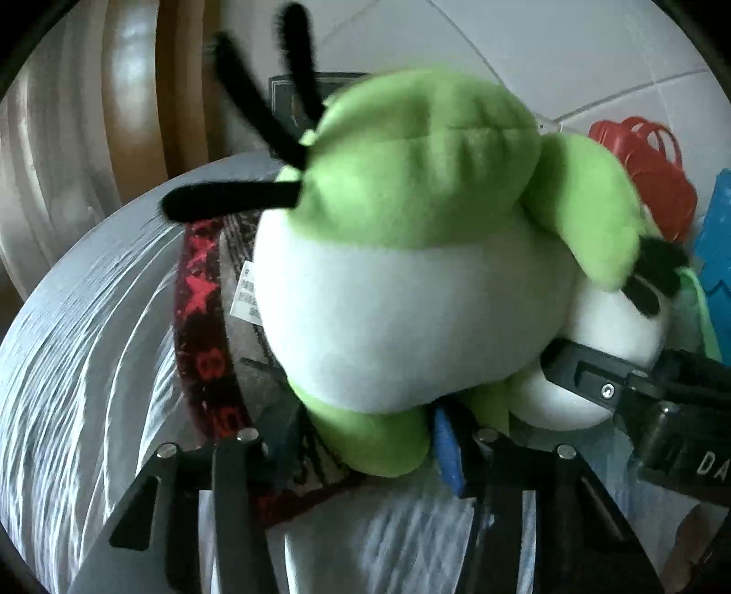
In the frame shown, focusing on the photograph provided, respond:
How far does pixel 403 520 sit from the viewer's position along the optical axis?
0.356ft

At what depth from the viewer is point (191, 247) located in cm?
16.0

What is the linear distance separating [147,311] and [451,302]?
236 millimetres

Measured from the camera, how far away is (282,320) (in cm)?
8.0

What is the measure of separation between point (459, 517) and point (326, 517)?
0.067m

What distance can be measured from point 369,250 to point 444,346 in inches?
1.28

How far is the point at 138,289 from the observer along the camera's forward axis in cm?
20.3

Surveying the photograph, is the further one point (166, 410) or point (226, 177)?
point (226, 177)

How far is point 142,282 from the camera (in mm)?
210

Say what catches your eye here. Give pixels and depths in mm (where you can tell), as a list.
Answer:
- green frog plush [411, 256]: 66 mm
- dark patterned mat [201, 347]: 128 mm
- grey table [92, 366]

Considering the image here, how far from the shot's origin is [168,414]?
130 millimetres

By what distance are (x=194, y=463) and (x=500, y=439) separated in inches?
3.78

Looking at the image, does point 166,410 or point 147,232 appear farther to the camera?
point 147,232

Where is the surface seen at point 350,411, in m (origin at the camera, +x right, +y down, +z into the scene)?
(-0.005, 0.034, 0.090)

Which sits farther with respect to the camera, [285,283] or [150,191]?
[150,191]

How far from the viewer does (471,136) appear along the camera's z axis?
0.050m

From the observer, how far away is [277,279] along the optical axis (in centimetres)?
7.6

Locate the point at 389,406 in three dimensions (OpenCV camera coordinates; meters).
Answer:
(0.008, 0.031, 0.087)
